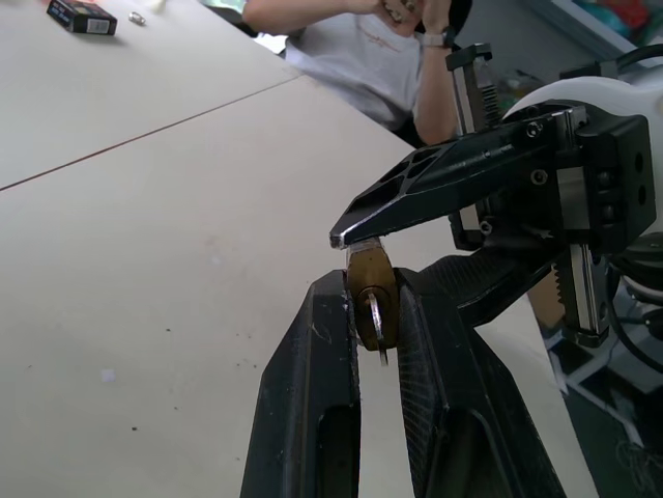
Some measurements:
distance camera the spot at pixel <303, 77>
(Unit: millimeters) It's roughly 636 mm from the lens.
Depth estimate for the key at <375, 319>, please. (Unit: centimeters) Somewhere near 8.7 cm.
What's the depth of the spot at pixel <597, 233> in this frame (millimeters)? Somewhere near 127 mm.
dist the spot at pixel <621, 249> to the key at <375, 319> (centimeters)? Close to 8.9 cm.
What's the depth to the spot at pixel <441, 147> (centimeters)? About 11.4 cm.
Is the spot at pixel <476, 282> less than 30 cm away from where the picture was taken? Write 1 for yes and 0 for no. 1
